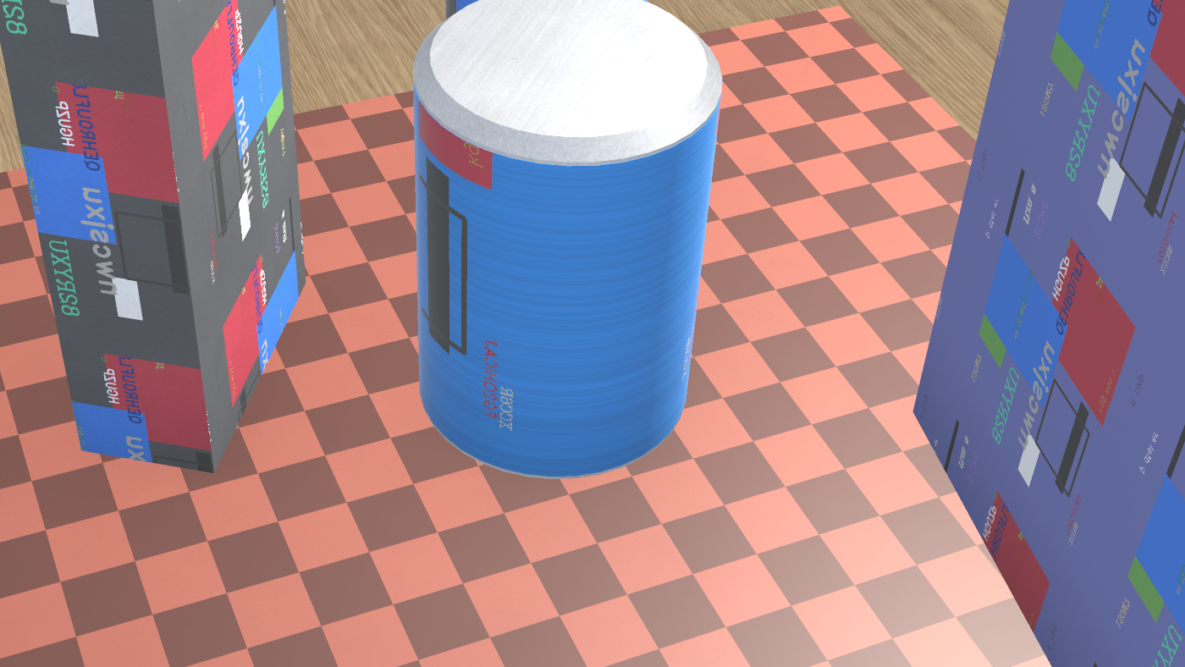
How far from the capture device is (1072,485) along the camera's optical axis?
408 mm

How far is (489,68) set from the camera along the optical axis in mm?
417

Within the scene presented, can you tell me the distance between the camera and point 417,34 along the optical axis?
2.202 meters

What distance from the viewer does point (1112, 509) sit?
39.1 centimetres

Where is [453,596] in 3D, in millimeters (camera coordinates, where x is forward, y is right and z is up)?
(438, -34, -65)

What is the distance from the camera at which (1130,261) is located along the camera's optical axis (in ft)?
1.215

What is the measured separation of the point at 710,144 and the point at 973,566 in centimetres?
13.0

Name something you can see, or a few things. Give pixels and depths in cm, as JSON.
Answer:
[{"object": "can", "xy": [560, 228], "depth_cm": 41.0}]

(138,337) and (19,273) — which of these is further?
(19,273)

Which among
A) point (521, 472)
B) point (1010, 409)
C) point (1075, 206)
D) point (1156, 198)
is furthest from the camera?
point (521, 472)

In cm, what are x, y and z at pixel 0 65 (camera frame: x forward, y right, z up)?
(210.5, -70.2, 31.8)

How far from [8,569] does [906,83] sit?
0.346 m

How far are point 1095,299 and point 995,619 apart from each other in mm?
96

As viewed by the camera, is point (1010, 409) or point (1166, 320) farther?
point (1010, 409)

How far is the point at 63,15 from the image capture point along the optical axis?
1.238 feet

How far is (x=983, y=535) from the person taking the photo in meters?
0.460

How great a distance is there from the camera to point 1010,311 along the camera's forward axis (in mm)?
428

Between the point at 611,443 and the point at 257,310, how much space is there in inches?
4.07
